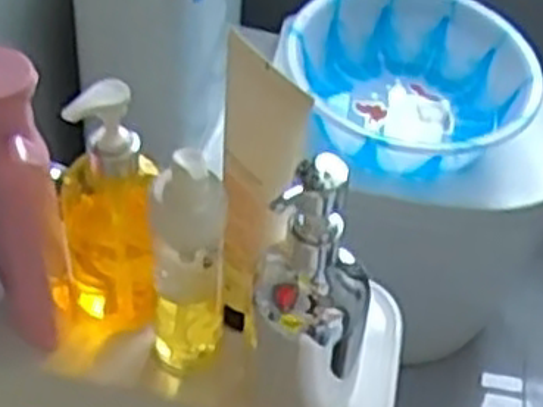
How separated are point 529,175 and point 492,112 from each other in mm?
110

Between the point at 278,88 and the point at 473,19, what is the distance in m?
0.852

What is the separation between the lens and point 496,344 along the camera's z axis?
163.0 cm

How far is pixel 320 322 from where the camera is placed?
57.4cm

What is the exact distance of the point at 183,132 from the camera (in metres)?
1.355

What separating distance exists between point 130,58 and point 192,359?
0.643 metres

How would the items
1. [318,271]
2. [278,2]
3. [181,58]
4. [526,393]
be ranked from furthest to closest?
[278,2] → [526,393] → [181,58] → [318,271]

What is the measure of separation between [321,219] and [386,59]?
886 millimetres

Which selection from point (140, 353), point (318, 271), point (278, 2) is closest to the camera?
point (318, 271)

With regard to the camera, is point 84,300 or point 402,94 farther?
point 402,94

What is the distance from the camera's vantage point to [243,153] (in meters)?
0.595

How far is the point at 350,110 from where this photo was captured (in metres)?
1.345

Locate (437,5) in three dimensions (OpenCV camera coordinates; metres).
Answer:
(0.229, -0.274, 1.344)

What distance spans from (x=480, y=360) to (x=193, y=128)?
639 mm

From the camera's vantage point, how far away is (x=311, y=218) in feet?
1.735

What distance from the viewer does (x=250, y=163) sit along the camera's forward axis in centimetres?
59.1

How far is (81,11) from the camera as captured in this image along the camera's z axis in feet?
3.810

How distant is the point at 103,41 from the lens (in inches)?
47.54

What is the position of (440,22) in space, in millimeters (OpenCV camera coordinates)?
(235, -251, 1355)

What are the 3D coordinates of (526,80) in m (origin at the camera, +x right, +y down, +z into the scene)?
(0.343, -0.166, 1.310)

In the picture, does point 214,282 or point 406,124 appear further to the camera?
point 406,124

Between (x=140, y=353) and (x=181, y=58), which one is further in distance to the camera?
(x=181, y=58)

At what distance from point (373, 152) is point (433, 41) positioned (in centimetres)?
23.3
